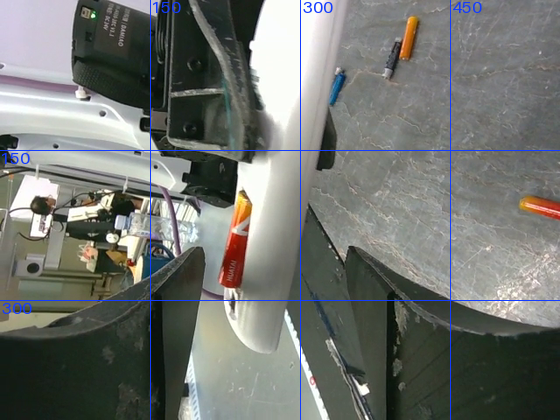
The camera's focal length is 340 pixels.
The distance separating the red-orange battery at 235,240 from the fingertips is 2 cm.
